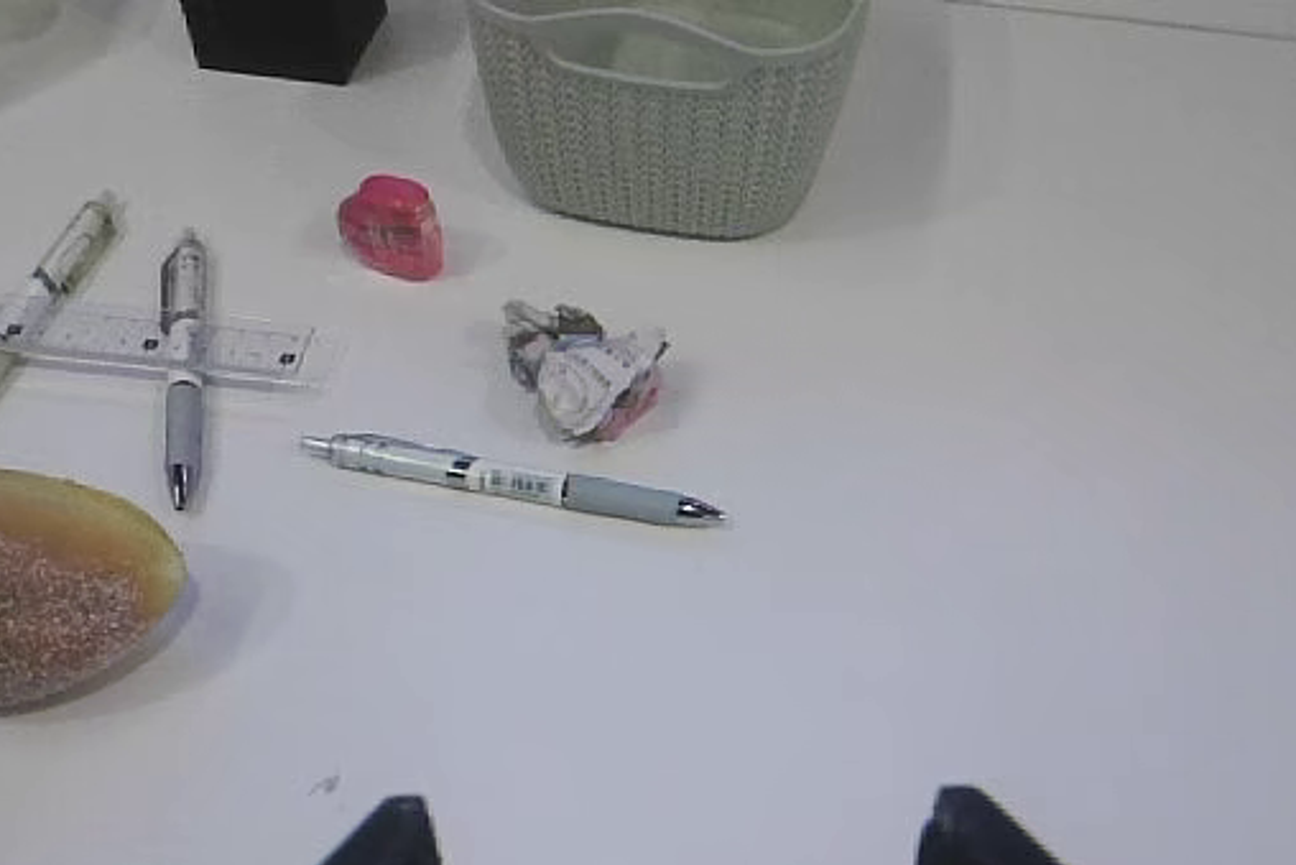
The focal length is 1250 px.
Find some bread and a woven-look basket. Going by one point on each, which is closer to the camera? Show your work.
Bread: at (11, 585), depth ~ 33.6 cm
Woven-look basket: at (674, 116), depth ~ 47.0 cm
Compare the depths: 33.6 < 47.0
Closer: bread
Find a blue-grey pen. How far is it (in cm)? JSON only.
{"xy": [187, 261], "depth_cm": 48.8}
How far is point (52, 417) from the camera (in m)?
0.446
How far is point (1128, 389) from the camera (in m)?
0.481
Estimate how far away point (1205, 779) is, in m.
0.376
